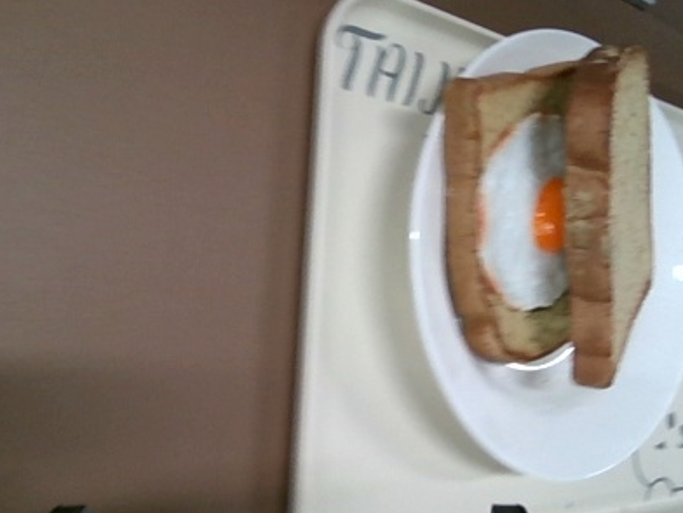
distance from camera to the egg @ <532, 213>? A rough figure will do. 301 millimeters
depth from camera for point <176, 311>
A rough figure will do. 256 millimeters
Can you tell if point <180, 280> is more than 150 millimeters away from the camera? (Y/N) Y
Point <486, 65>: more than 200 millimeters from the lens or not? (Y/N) Y
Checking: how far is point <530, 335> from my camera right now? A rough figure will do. 332 millimeters
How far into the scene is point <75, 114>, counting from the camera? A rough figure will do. 238 millimeters
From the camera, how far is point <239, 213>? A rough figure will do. 273 millimeters
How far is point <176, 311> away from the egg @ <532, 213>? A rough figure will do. 159 millimeters
